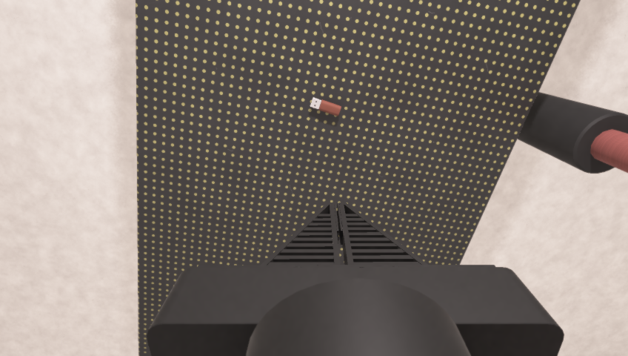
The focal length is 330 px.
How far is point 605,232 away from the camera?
1.66 metres

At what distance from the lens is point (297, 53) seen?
0.42 m

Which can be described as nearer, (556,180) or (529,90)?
(529,90)

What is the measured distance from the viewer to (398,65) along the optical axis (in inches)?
16.97

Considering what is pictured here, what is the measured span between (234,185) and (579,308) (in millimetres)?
2219

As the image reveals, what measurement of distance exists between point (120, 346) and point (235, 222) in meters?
1.81

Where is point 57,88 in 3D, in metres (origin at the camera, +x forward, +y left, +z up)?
(1.265, 0.974, 0.339)

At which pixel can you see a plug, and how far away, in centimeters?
(326, 106), 43.8 centimeters

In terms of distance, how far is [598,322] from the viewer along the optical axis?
6.262 feet

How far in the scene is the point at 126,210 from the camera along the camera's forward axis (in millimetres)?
1484

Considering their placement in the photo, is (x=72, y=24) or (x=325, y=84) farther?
(x=72, y=24)

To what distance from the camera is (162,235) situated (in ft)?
1.70

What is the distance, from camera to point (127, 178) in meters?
1.42

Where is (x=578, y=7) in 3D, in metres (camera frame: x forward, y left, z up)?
(1.236, -0.982, 0.630)

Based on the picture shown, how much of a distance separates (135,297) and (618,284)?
8.352 ft

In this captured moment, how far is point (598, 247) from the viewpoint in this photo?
1691 millimetres

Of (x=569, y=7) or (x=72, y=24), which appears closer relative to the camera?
(x=569, y=7)

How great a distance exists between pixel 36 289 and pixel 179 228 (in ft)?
5.50
